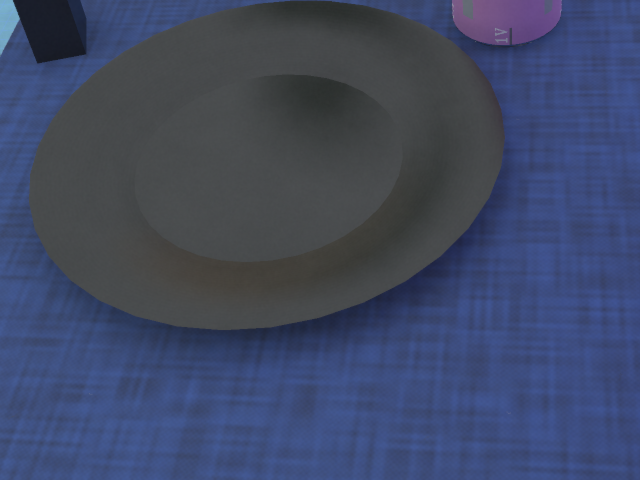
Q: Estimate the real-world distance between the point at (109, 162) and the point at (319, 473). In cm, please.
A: Approx. 23.8 cm.
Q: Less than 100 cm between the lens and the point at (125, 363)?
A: Yes.
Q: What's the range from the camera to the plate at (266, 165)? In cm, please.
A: Approx. 62.4 cm.
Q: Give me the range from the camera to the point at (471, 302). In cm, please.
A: Approx. 54.5 cm.
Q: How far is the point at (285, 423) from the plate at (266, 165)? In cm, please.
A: Approx. 17.0 cm.
